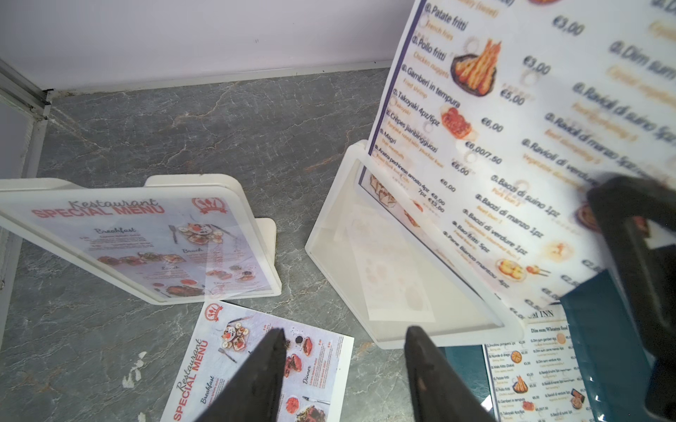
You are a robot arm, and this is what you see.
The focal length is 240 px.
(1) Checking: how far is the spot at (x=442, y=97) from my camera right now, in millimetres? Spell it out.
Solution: One hundred twenty-four millimetres
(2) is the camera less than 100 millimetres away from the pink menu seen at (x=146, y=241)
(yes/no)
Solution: No
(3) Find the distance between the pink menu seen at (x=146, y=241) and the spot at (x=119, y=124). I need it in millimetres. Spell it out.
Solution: Three hundred twenty-eight millimetres
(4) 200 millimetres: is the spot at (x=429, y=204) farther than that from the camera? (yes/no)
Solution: No
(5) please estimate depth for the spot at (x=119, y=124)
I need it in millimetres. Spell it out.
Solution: Three hundred ninety-eight millimetres
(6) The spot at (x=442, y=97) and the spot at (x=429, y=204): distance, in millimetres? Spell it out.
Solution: Sixty millimetres
